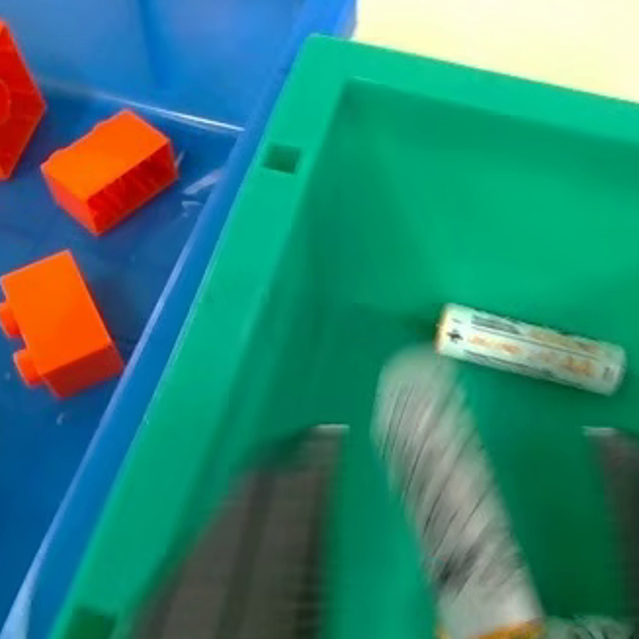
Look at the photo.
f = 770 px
length (the battery seen at 473,337) - 4.7 cm
required jaw opening for the battery seen at 473,337 - 1.2 cm
the battery seen at 473,337 camera distance - 19.3 cm
